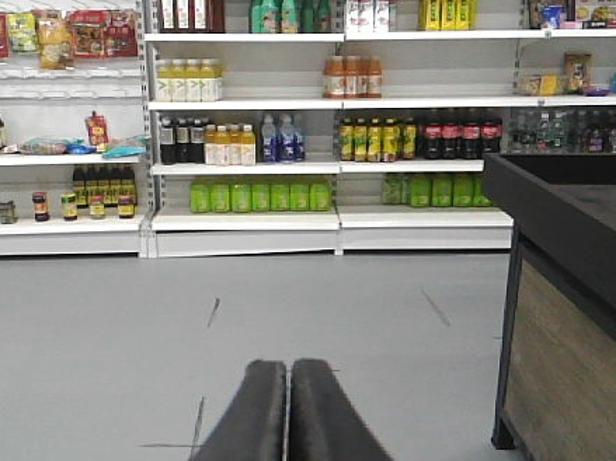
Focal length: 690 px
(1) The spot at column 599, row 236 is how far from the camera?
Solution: 108.5 cm
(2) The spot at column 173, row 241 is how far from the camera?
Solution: 320.1 cm
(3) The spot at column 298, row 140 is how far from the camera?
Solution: 325.8 cm
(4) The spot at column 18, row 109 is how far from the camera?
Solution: 338.6 cm
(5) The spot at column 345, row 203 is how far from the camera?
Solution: 359.0 cm
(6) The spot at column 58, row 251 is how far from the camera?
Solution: 317.5 cm
